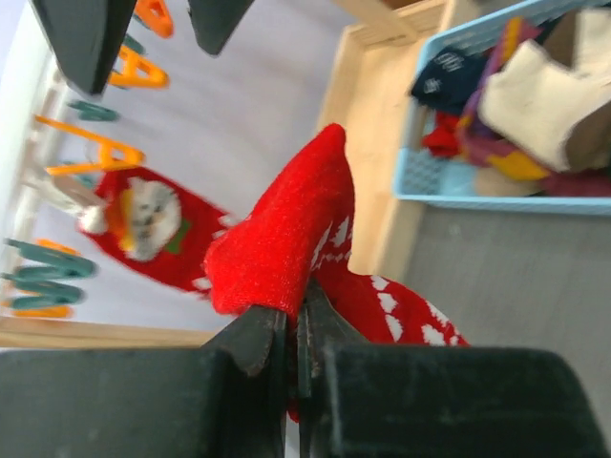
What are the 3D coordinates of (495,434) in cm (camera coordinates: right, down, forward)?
(1.4, 1.5, 3.0)

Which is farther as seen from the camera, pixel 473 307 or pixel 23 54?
pixel 473 307

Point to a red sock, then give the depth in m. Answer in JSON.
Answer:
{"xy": [285, 243], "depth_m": 0.123}

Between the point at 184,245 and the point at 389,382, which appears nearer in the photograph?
the point at 389,382

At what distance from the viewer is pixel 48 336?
43.9 cm

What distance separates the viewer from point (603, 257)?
1.275 feet

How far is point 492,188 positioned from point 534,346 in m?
0.169

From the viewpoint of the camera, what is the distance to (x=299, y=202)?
0.134 m

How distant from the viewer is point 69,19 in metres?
0.118

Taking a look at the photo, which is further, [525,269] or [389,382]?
[525,269]

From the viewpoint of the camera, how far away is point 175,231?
315mm

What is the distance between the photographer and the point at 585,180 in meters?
0.375

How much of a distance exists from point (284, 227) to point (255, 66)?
2.128ft

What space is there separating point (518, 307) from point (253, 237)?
403 millimetres

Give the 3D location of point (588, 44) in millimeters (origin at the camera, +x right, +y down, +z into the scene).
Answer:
(252, -165, 370)

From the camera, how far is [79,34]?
0.119m

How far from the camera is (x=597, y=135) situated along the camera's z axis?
1.115 feet

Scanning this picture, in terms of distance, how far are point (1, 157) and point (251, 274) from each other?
0.210 m
